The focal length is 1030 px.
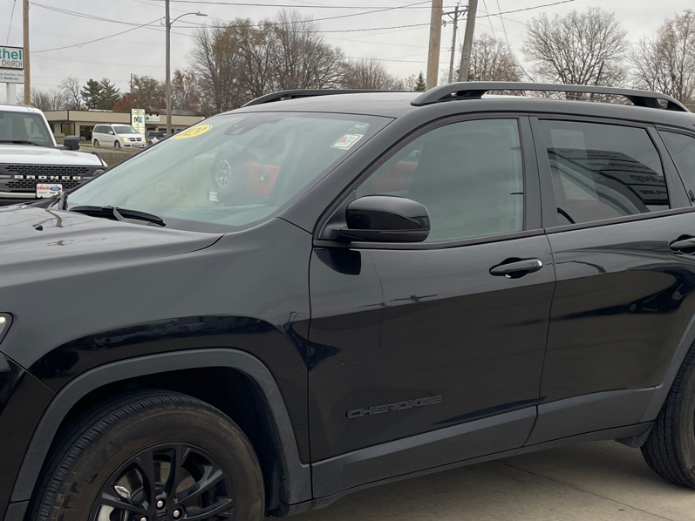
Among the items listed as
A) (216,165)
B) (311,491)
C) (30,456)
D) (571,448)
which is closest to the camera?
(30,456)

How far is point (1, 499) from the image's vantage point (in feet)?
9.10

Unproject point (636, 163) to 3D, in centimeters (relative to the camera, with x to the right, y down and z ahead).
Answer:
(125, -42, 460)

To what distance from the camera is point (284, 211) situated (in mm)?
3451

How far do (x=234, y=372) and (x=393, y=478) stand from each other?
2.60 ft

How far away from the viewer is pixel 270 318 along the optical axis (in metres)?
3.24

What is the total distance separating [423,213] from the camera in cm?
337

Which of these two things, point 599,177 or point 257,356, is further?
point 599,177

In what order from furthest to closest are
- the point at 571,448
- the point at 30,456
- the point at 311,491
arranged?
the point at 571,448 > the point at 311,491 > the point at 30,456

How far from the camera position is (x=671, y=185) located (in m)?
4.70

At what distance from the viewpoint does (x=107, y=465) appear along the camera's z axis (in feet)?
9.46

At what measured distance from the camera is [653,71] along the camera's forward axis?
7052cm

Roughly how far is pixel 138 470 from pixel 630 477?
2901 millimetres

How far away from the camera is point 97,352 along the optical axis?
113 inches

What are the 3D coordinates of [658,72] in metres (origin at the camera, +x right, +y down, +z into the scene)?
(20.61, -12.42, 70.67)

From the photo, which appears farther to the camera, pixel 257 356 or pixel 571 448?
pixel 571 448

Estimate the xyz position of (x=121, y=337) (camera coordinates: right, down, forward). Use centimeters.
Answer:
(-66, 22, 293)

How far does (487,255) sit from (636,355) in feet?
3.16

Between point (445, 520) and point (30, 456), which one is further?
point (445, 520)

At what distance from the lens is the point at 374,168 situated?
12.0ft

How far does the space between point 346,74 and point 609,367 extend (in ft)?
235

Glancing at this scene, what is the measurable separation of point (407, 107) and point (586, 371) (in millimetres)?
1293

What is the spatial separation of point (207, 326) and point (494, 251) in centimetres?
126
